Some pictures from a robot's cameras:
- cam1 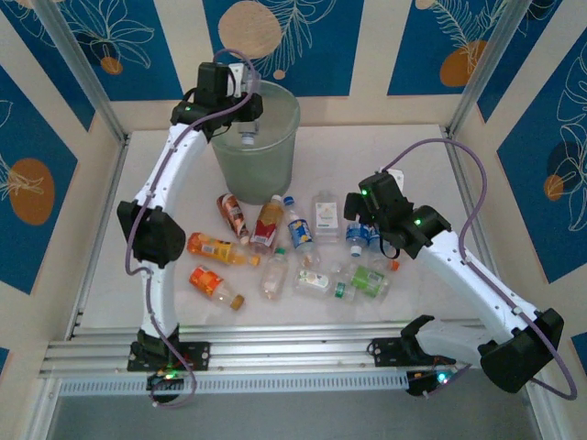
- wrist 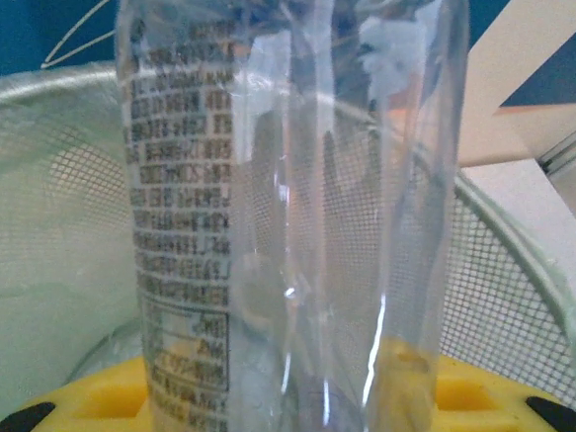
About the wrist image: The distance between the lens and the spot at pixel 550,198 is 0.63 m.
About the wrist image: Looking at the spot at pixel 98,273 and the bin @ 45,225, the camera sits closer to the bin @ 45,225.
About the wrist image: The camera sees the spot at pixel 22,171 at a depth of 0.14 m.
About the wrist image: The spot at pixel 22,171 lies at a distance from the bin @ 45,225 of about 0.03 m.
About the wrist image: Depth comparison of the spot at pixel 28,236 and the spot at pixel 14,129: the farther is the spot at pixel 28,236.
